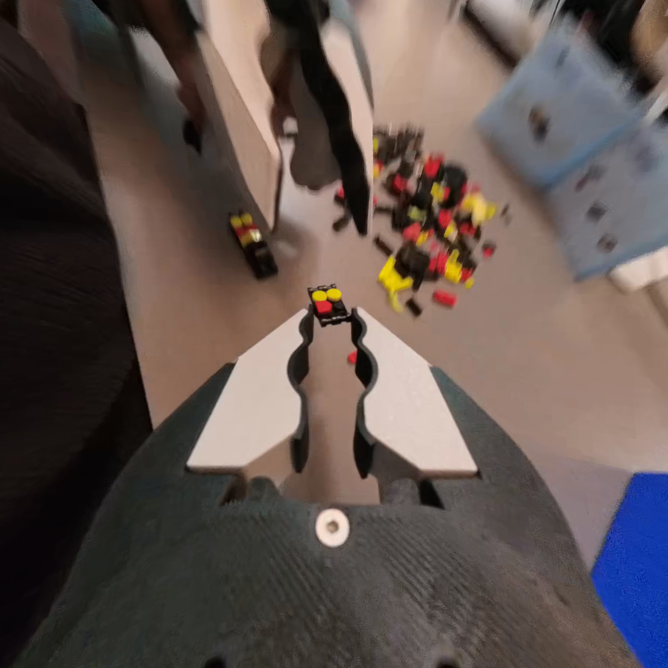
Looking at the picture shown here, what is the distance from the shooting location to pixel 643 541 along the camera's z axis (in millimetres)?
213

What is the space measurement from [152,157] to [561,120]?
420mm

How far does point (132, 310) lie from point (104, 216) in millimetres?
53

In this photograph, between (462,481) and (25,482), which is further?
(25,482)

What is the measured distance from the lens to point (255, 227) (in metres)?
0.207

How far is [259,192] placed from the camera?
0.105 metres

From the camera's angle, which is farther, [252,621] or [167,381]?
[167,381]

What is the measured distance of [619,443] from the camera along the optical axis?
273mm

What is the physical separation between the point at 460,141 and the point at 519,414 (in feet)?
1.055

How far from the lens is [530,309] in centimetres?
29.1

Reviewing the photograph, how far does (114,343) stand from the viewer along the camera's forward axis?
0.512 feet

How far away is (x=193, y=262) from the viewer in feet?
0.638

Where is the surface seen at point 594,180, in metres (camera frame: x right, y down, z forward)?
(0.295, -0.174, 0.317)

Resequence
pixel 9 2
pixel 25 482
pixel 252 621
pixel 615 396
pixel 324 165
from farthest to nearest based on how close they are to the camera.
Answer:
1. pixel 615 396
2. pixel 9 2
3. pixel 324 165
4. pixel 25 482
5. pixel 252 621

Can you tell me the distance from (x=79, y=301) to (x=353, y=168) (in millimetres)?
148

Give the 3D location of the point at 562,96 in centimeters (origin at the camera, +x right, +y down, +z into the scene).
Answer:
(24.9, -25.9, 30.6)

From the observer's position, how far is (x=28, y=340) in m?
0.116

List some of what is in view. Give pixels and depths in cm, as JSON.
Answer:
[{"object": "grey table", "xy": [506, 379], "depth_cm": 25.2}, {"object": "blue instruction booklet", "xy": [578, 144], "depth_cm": 32.0}]
